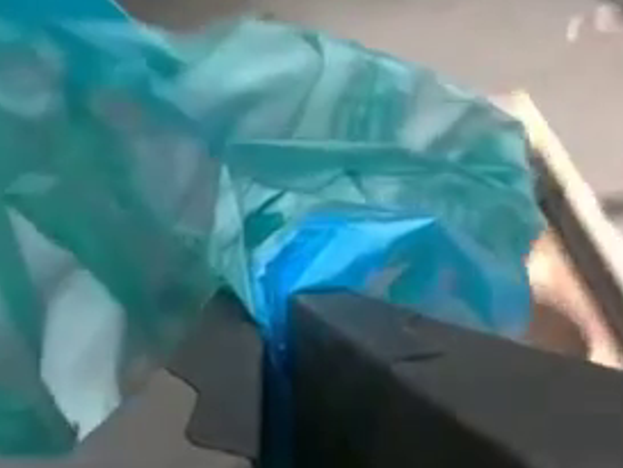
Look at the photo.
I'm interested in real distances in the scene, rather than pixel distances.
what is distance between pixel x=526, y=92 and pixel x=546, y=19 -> approx 1.5 feet
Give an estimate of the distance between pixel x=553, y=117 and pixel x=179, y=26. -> approx 4.4 feet
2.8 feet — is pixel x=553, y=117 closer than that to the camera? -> No.
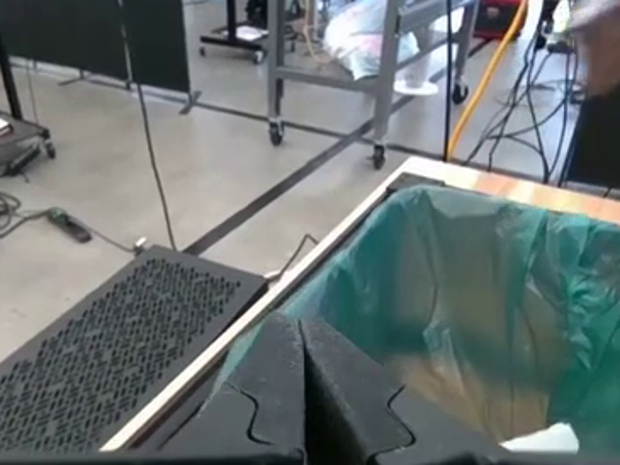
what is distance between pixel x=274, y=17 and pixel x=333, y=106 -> approx 3.3 feet
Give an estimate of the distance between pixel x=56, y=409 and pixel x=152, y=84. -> approx 10.3 feet
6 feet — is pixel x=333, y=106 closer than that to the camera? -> No.
